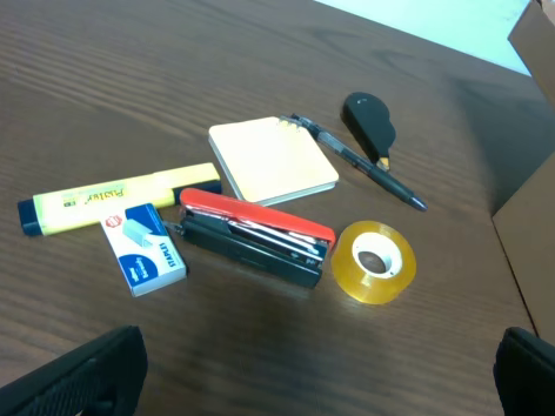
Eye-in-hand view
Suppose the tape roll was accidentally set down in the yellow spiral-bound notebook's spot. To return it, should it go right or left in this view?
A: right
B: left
A
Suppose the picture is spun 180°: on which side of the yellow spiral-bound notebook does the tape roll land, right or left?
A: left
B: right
A
